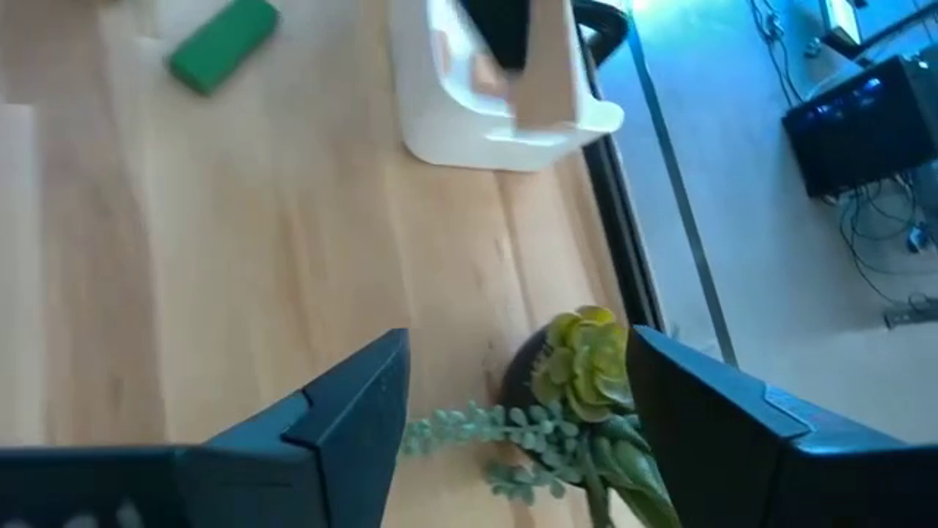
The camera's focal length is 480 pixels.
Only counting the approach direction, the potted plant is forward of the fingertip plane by 125 mm.
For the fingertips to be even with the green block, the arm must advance 204 mm.
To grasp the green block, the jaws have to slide left.
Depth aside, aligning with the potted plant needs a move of 36 mm right and 119 mm down.
